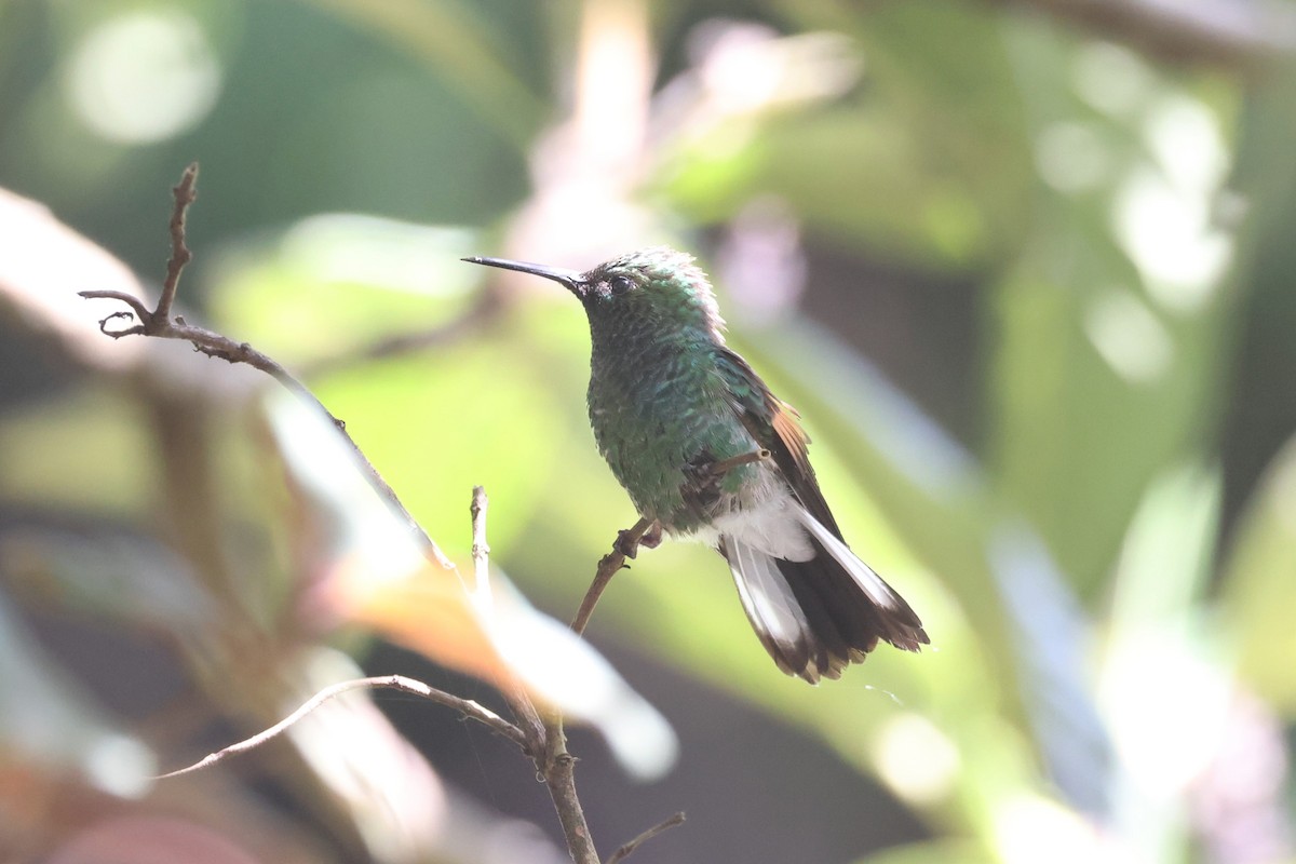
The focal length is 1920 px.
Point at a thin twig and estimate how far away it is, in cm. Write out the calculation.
Location: (235, 352)
Opposite edges: (166, 279), (449, 563)
Size in the image = √((449 - 166)² + (563 - 279)²) = 401 px
True size ≈ 5.0 cm
Depth = focal length × true size / size in the image = 1920 × 5.0 / 401 = 23.9 cm
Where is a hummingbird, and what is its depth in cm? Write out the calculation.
Location: (725, 460)
Opposite edges: (592, 270), (856, 662)
Size in the image = √((856 - 592)² + (662 - 270)²) = 473 px
True size ≈ 7.5 cm
Depth = focal length × true size / size in the image = 1920 × 7.5 / 473 = 30.4 cm
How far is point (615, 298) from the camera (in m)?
0.307
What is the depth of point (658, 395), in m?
0.323
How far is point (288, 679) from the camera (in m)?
0.429
